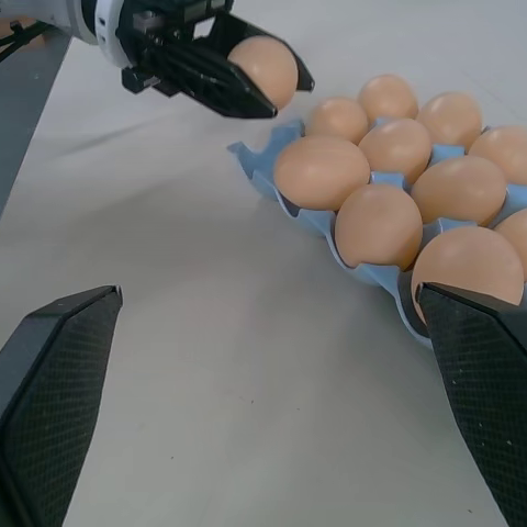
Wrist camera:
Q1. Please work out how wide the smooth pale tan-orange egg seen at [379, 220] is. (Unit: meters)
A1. 0.042 meters wide.

